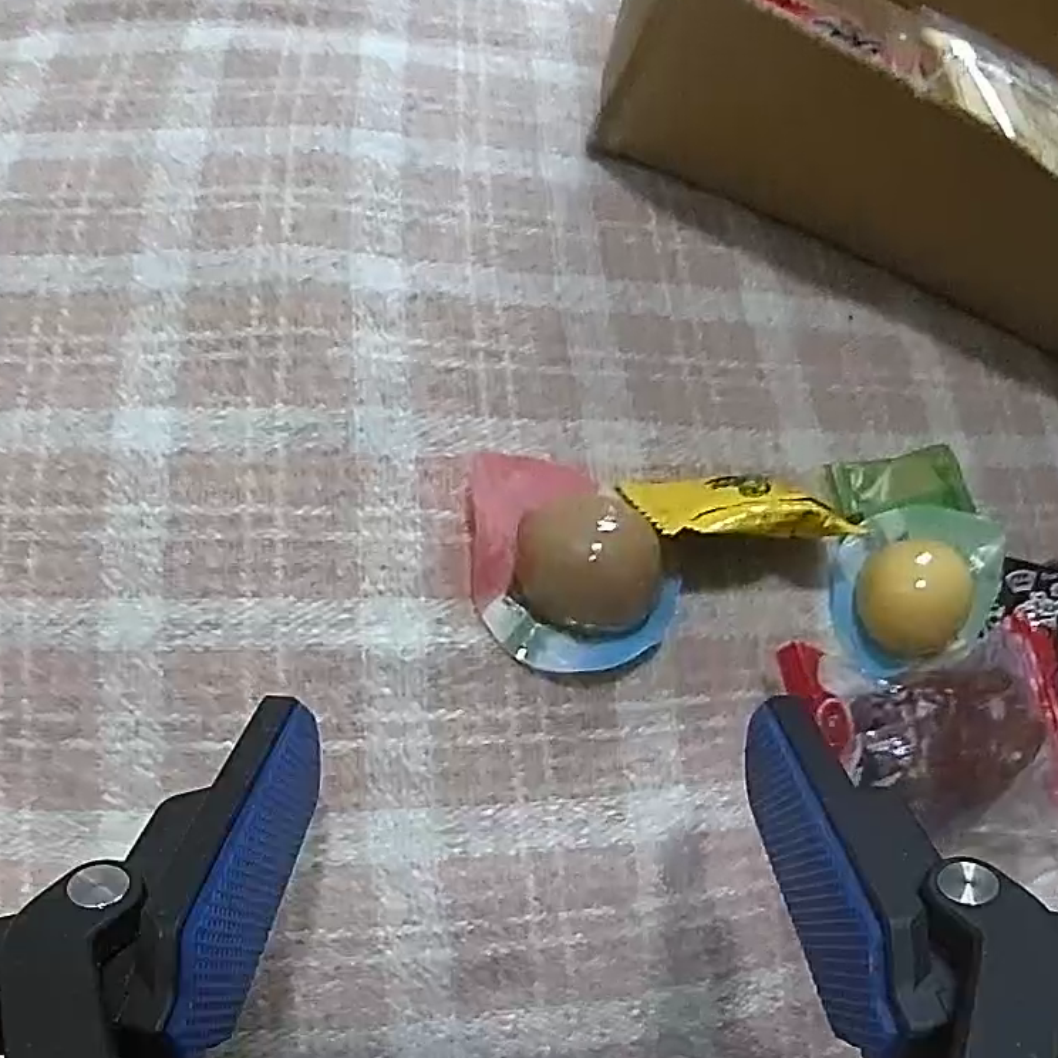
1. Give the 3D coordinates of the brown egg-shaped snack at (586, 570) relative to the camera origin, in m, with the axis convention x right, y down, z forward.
(0.009, 0.015, 0.157)
